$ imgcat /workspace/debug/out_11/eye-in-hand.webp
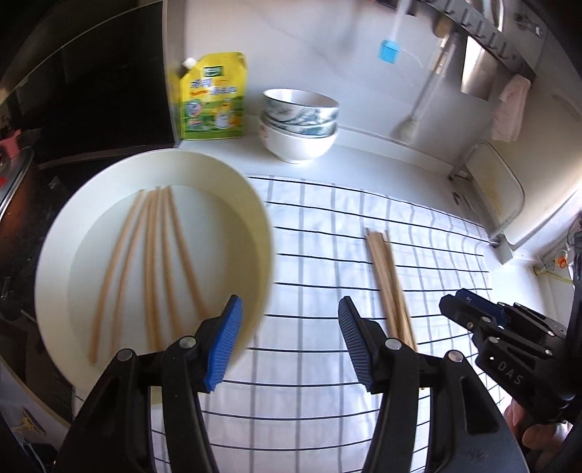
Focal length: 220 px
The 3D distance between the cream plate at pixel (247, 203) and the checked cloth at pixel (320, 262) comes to one hundred seventeen millimetres.
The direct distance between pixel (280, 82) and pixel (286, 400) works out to four hundred eighty-one millimetres.
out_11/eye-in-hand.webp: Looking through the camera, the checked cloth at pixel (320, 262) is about two hundred eighty-one millimetres away.
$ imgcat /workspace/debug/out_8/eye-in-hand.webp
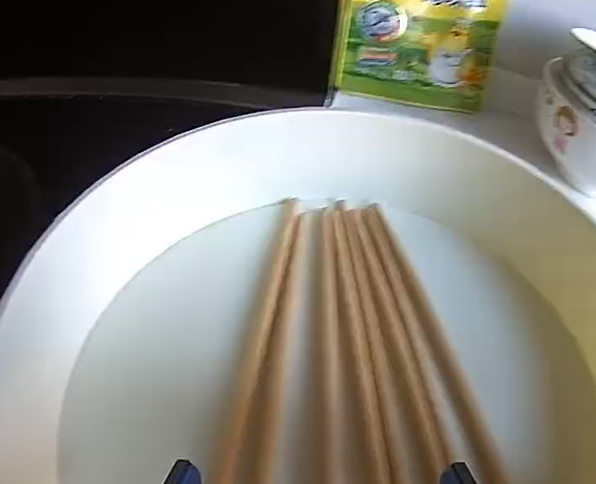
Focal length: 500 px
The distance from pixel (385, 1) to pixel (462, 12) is sixty-one millimetres.
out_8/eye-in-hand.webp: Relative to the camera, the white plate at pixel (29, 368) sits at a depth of one hundred seventy-five millimetres.
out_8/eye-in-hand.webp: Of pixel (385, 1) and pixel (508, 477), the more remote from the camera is pixel (385, 1).
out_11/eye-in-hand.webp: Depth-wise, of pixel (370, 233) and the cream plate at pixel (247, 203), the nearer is the cream plate at pixel (247, 203).
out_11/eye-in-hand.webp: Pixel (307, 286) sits two hundred sixty-one millimetres from the camera.
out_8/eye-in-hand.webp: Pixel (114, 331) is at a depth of two hundred twenty-three millimetres.
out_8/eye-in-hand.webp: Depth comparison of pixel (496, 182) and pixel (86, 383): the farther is pixel (496, 182).
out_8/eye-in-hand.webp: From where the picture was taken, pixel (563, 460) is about one hundred ninety-one millimetres away.
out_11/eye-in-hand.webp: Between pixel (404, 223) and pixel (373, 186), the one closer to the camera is pixel (404, 223).
